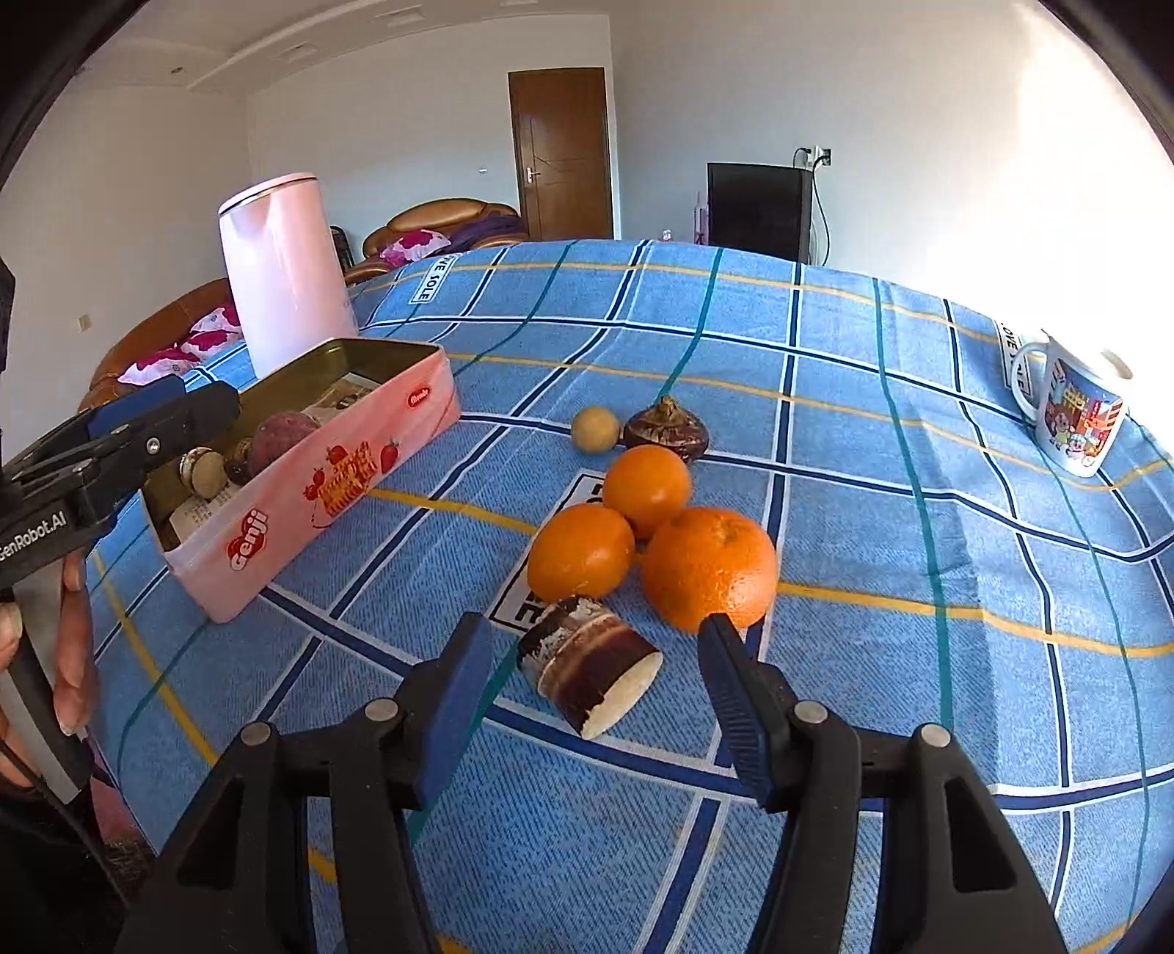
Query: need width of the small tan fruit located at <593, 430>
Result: I'd estimate 2.5 centimeters.
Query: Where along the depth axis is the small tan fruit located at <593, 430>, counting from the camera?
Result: Close to 22.5 centimeters.
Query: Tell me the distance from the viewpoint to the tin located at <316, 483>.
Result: Its depth is about 19.4 centimeters.
